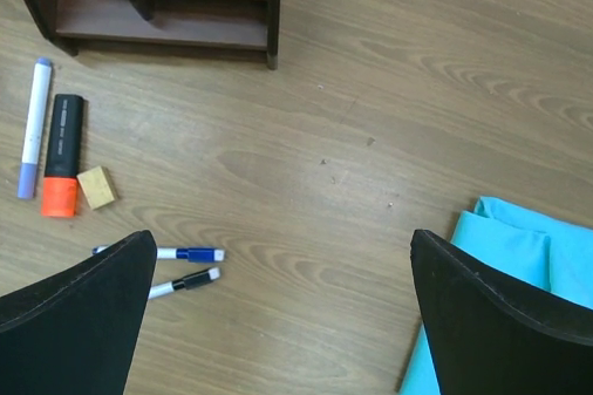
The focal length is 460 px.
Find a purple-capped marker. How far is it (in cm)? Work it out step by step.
Position in the image: (42, 72)
Edges: (24, 199), (44, 57)
Span in pixels = √((44 - 24)² + (199 - 57)²) = 143 px
Real span ≈ 12.4 cm
Distance = focal length × real span / span in pixels = 460 × 12.4 / 143 = 39.9 cm
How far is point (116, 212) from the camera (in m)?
0.40
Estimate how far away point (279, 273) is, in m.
0.40
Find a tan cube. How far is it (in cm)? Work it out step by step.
Position in the image: (94, 181)
Edges: (90, 170), (104, 204)
Span in pixels = √((104 - 90)² + (204 - 170)²) = 37 px
Real span ≈ 3.1 cm
Distance = focal length × real span / span in pixels = 460 × 3.1 / 37 = 38.5 cm
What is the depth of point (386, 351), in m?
0.40
